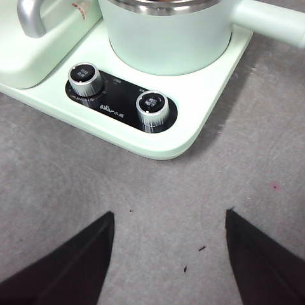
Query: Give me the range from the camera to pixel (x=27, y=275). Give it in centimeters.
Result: 7.7 centimeters
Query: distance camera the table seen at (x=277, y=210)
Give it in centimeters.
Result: 30.2 centimeters
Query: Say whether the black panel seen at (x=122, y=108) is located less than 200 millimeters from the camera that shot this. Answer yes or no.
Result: no
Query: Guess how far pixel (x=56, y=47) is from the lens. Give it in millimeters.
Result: 334 millimeters
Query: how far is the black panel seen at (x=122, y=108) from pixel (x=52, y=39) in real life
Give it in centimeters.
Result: 11.3 centimeters
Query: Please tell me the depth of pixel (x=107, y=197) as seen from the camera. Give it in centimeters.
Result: 32.6 centimeters
